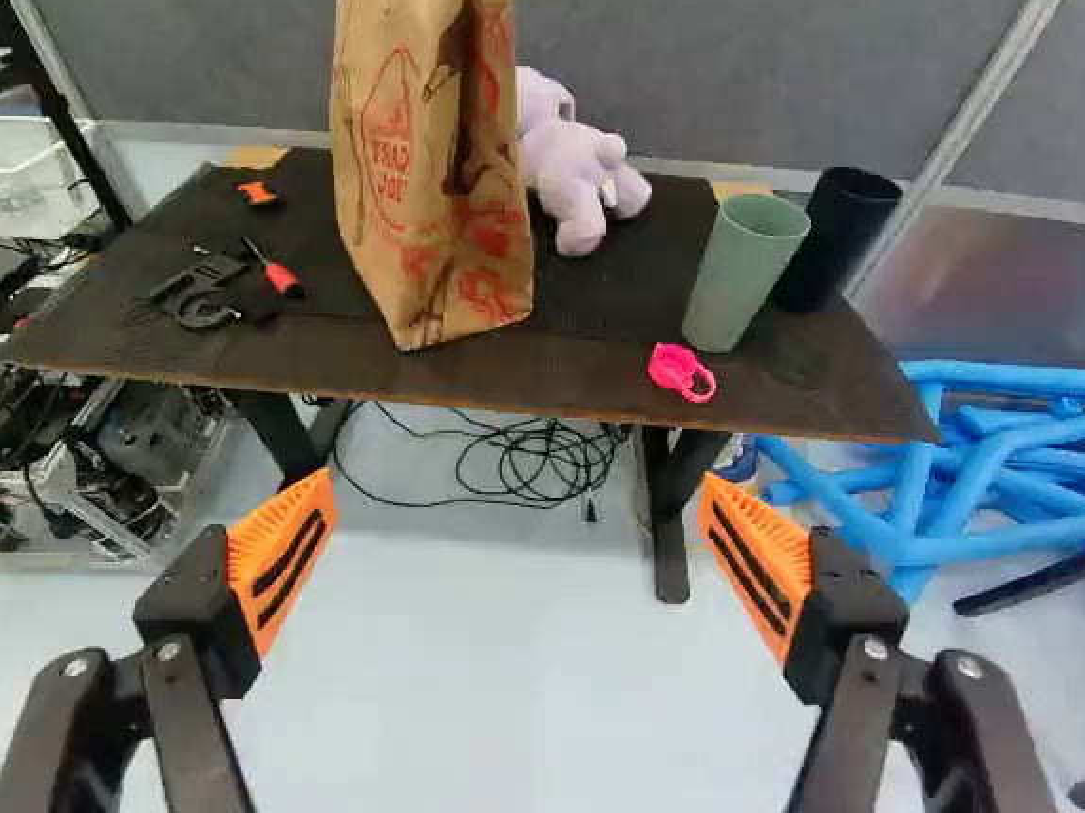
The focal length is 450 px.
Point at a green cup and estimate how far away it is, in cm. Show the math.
Location: (742, 278)
Edges: (705, 250), (770, 291)
Span in pixels = sqrt((770 - 705)^2 + (291 - 250)^2) = 77 px
Physical span: about 8.0 cm
Distance from the camera = focal length * physical span / span in pixels = 450 * 8.0 / 77 = 46.8 cm
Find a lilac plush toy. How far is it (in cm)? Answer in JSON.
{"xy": [576, 171], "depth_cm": 65.2}
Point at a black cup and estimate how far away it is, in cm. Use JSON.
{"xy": [835, 240], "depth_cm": 54.3}
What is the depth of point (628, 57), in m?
0.78
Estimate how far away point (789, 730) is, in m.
0.84
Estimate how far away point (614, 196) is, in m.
0.68
